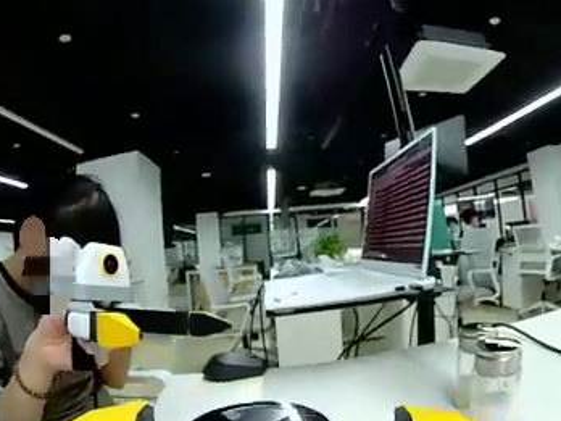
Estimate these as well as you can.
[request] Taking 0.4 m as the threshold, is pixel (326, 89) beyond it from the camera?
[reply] Yes.
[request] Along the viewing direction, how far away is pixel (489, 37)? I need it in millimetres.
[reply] 2406 mm.
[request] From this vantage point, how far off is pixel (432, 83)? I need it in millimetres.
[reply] 3099 mm.
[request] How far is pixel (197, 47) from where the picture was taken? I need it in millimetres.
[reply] 2647 mm.
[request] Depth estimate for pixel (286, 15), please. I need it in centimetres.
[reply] 234.2 cm.
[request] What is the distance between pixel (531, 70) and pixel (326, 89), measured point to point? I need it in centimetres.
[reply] 360.0 cm.
